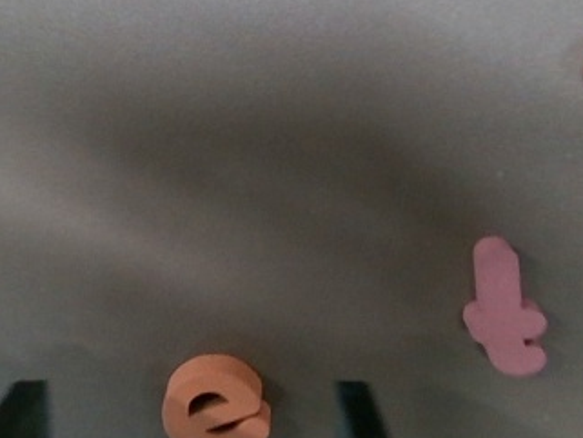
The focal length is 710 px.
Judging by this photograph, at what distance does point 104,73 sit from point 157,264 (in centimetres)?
4.7

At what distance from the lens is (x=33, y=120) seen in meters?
0.154

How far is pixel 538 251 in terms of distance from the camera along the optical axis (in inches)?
6.77

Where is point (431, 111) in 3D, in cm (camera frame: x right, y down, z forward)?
(3.1, -2.4, 15.8)

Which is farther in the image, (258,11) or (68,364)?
(68,364)

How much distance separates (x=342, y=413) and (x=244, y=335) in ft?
0.125

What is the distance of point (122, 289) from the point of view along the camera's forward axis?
170mm

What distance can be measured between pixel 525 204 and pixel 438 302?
3.1 centimetres

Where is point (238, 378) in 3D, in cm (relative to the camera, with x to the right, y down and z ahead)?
(-1.3, 3.8, 17.4)

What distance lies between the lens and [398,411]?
0.186m

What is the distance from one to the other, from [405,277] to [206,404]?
0.058m

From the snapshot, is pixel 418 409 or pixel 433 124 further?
pixel 418 409

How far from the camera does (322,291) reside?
0.173m

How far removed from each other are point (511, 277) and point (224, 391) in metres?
0.073

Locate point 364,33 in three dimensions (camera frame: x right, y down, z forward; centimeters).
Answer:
(1.6, -4.0, 15.1)

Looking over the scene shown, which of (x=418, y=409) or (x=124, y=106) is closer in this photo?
(x=124, y=106)

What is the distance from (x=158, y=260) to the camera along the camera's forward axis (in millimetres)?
168

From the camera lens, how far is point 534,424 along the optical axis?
0.189 metres

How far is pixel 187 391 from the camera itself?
0.174m

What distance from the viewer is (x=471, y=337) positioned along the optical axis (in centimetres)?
17.9

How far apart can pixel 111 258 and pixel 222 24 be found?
0.062m
